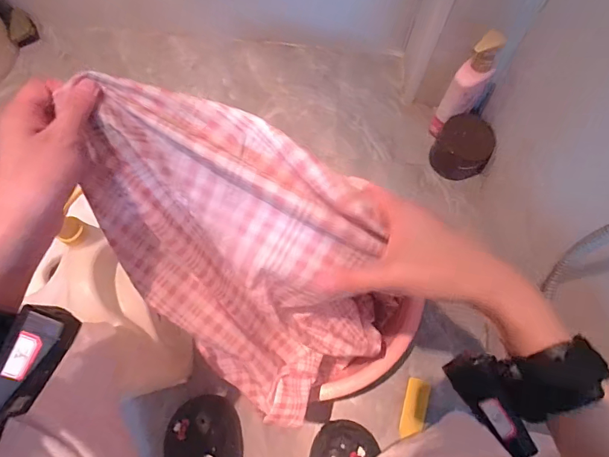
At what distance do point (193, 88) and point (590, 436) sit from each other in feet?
3.04

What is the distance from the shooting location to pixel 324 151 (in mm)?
870

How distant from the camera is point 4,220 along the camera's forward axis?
25.9 centimetres

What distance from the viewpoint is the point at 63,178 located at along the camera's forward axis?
290 mm

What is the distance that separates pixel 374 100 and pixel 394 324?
0.49 meters

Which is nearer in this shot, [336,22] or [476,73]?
[476,73]

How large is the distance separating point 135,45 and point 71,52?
16.2cm

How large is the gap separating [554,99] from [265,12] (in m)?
0.61

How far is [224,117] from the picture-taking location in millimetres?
330

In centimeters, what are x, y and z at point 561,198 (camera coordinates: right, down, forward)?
(37.1, -4.4, 59.9)

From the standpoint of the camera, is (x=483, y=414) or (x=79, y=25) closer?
(x=483, y=414)

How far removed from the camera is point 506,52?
0.74m

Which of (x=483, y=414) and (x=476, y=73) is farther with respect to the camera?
(x=476, y=73)

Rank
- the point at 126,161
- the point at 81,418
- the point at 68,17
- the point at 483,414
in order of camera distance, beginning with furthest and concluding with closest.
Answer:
the point at 68,17
the point at 81,418
the point at 126,161
the point at 483,414

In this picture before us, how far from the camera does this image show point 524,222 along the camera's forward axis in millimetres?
665

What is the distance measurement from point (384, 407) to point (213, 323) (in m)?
0.41

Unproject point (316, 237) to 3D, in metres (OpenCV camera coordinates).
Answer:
(0.010, 0.007, 0.349)

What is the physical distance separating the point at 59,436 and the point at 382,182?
67.2 centimetres

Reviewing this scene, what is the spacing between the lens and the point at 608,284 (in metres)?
0.43

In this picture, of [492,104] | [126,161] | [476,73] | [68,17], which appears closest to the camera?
[126,161]

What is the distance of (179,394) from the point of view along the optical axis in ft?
2.32

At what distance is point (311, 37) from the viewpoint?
910 millimetres

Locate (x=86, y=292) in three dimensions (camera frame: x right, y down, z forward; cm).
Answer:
(-27.6, 8.1, 52.5)
